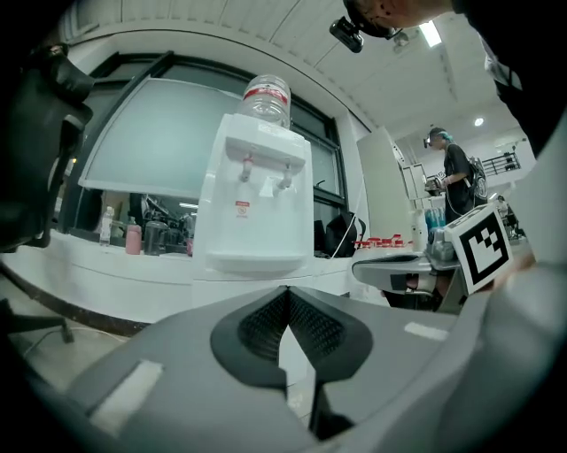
**How far is the dispenser seen at (258, 204) from where the picture was taken? Tell me briefly.**
Depth: 13.2 inches.

**How far off is the surface at (408, 218) from whoever took this picture? Tell me briefly.**
The surface at (408, 218) sits about 38.2 inches away.

**How much farther than the surface at (309, 180) is the surface at (339, 218) from the camera? Tell me briefly.**
By about 29.1 inches.

